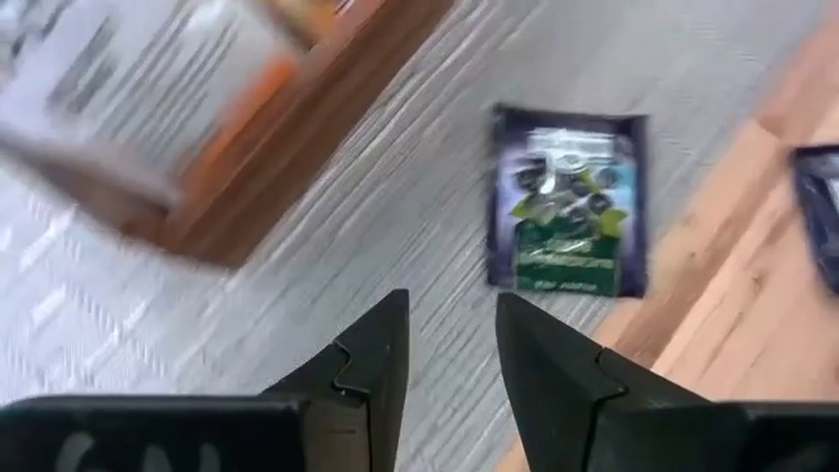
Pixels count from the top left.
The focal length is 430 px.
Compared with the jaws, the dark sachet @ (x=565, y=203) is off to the right.
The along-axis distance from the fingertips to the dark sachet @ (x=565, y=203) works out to 0.068 m.
